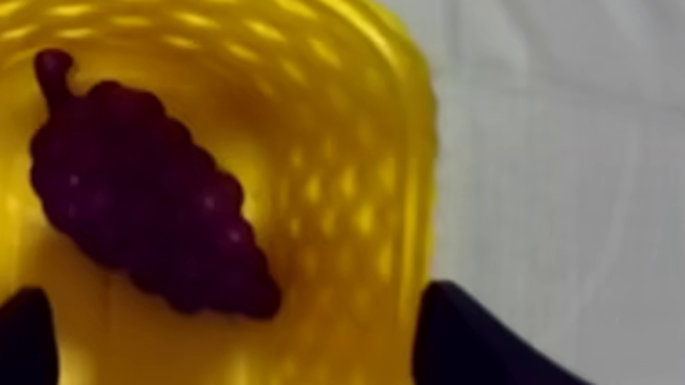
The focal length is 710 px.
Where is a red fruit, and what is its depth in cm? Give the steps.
Pixel: (138, 195)
Endpoints: (49, 106), (261, 318)
Span in pixels = sqrt((261 - 49)^2 + (318 - 106)^2) = 300 px
True span ≈ 11.6 cm
Depth = focal length * true span / span in pixels = 710 * 11.6 / 300 = 27.5 cm
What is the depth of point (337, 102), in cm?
24.3
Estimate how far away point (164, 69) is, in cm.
26.6
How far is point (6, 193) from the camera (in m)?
0.27
